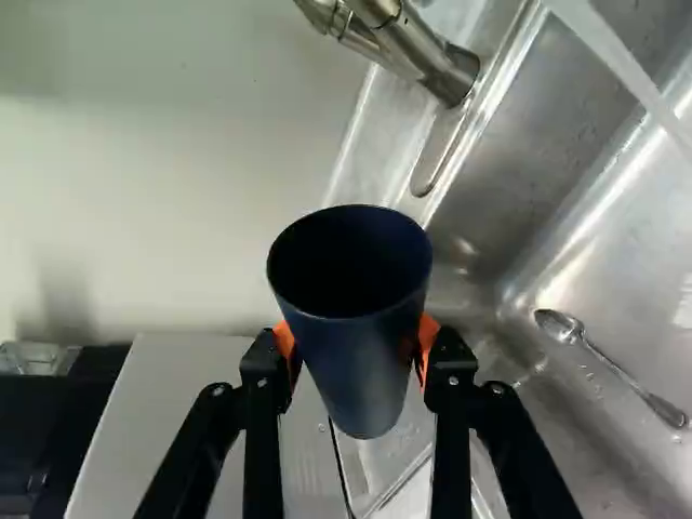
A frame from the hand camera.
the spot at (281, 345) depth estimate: 0.147 meters.
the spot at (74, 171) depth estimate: 0.325 meters.
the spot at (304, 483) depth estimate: 0.330 meters.
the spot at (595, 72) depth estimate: 0.264 meters.
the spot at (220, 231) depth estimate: 0.422 meters.
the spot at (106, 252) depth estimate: 0.393 meters.
